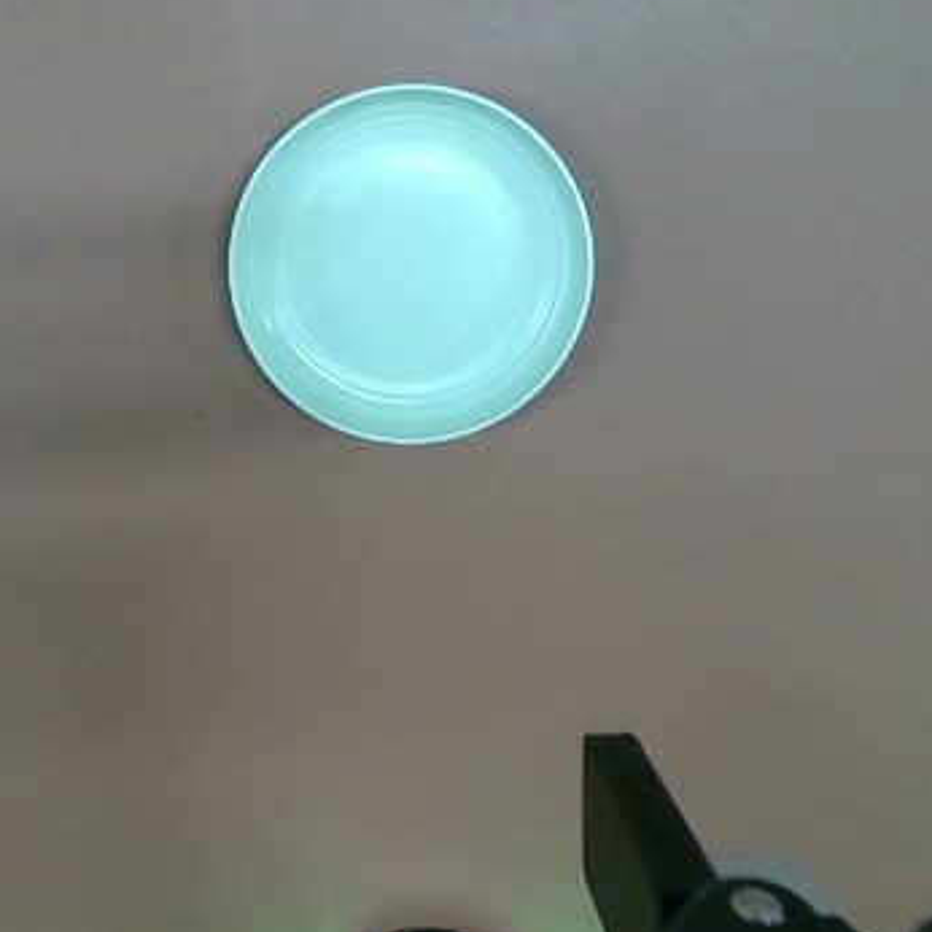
[request] Give me the fingertip distance to the mint-green plate seen at column 410, row 268.
[reply] ~443 millimetres
